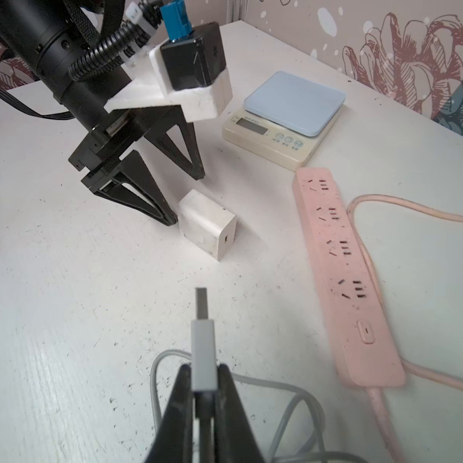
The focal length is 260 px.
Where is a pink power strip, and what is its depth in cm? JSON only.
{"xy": [363, 346], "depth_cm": 21.5}
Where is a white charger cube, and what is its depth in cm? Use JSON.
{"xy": [206, 219], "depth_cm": 25.7}
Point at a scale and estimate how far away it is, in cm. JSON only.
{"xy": [286, 118], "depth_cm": 38.4}
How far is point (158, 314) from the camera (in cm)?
25.9
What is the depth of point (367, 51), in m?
0.515
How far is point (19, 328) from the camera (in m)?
0.253
